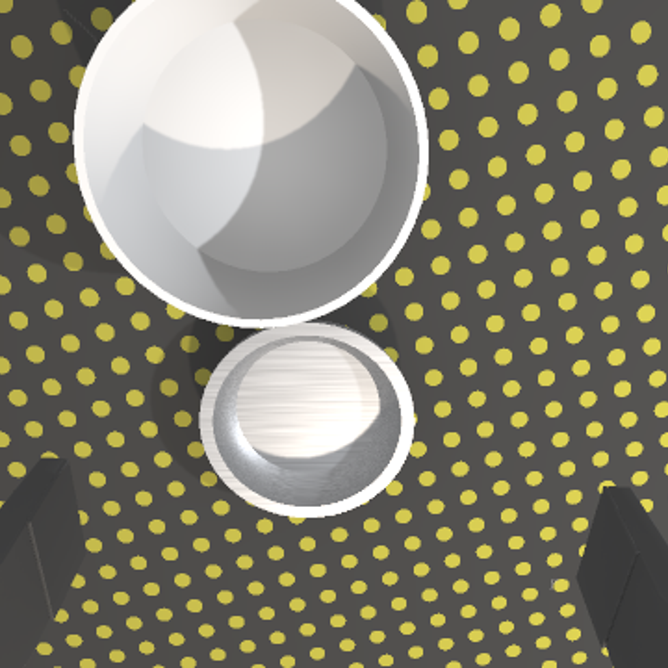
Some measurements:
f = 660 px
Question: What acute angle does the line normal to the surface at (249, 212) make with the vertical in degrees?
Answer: 0

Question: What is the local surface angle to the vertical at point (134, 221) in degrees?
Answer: 7

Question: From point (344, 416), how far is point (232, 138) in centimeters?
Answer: 12

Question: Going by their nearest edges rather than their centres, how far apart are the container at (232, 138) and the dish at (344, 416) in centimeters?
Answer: 1

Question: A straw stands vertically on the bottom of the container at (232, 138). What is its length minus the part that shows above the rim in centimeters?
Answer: 4

